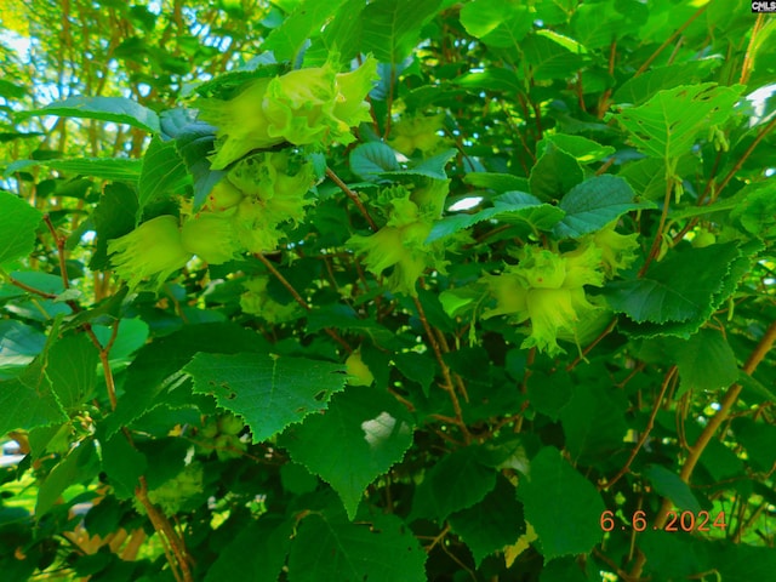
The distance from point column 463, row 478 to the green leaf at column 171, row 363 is twenty-one centimetres.
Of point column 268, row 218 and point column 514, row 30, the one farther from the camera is point column 514, row 30.
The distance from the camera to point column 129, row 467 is forty-nine centimetres.
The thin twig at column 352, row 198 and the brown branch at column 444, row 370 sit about seventeen centimetres from each other.
